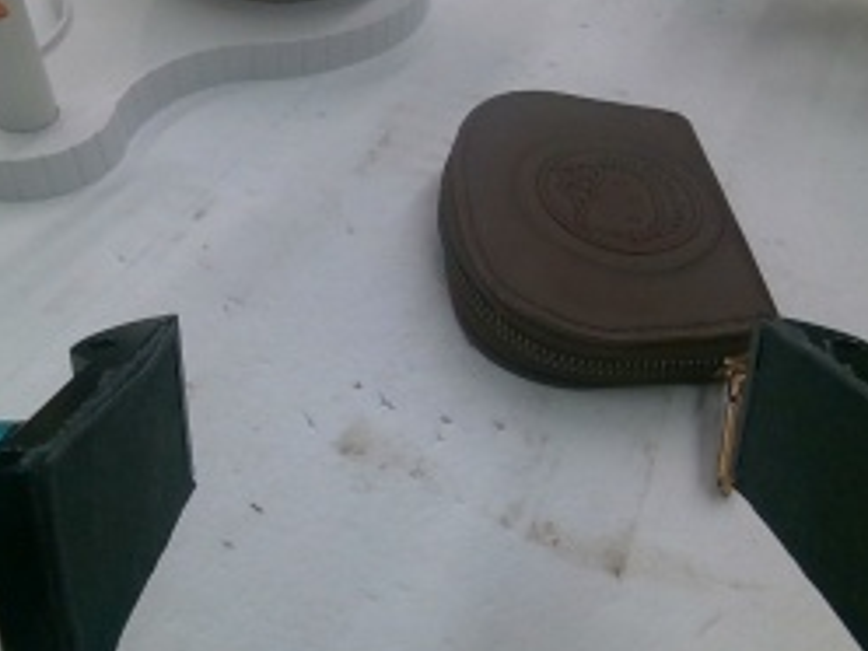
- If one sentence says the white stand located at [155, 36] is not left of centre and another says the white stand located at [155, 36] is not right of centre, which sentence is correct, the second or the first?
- the second
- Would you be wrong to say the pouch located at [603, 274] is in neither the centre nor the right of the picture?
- yes
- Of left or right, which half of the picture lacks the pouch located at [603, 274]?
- left
